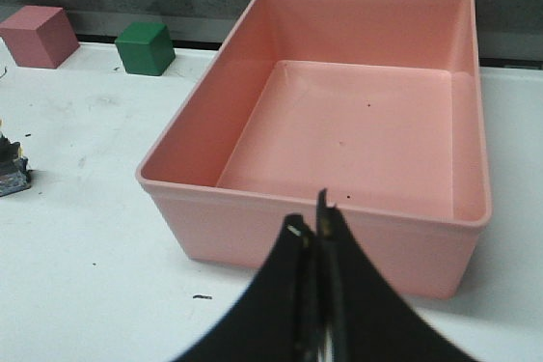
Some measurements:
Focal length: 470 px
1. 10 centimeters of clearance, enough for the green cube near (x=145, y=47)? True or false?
True
